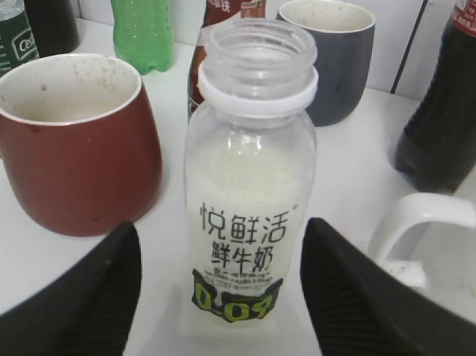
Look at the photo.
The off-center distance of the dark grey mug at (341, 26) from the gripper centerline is 11 cm to the right.
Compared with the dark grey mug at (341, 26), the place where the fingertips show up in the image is lower.
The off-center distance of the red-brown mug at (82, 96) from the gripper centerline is 9 cm to the left.
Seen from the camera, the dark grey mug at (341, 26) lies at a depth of 33 cm.
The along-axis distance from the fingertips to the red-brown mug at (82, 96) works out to 15 cm.
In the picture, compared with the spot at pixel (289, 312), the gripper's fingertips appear higher.
